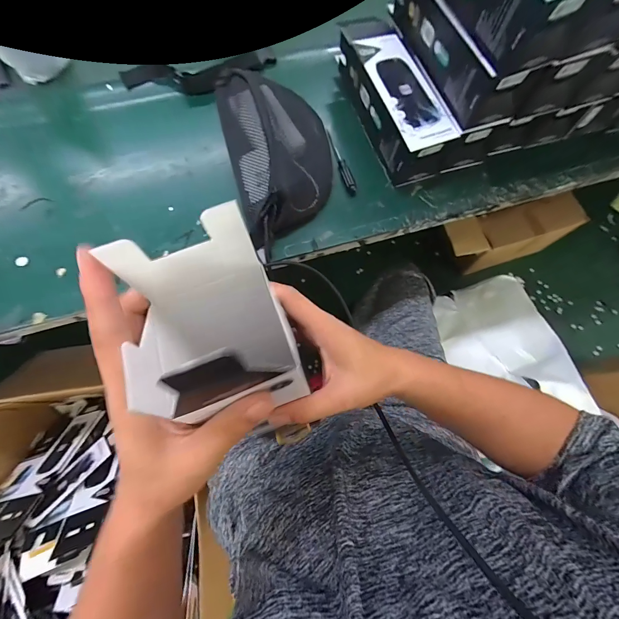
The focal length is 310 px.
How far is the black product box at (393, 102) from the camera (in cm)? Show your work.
Edges: (356, 19), (435, 175)
Real span ≈ 26.7 cm
Apparent span = √((435 − 356)² + (175 − 19)²) = 175 px
Depth = focal length × real span / apparent span = 310 × 26.7 / 175 = 47.3 cm
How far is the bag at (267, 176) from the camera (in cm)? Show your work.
Edges: (227, 72), (270, 254)
Real span ≈ 26.9 cm
Apparent span = √((270 − 227)² + (254 − 72)²) = 187 px
Depth = focal length × real span / apparent span = 310 × 26.9 / 187 = 44.6 cm
